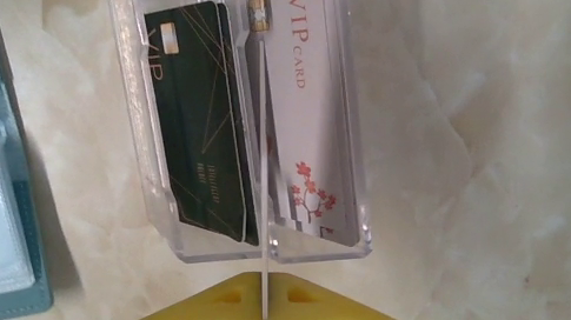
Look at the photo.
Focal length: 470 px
1. What's your best estimate of how long the dark card is?
[a] 14.7 centimeters
[b] 8.4 centimeters
[b] 8.4 centimeters
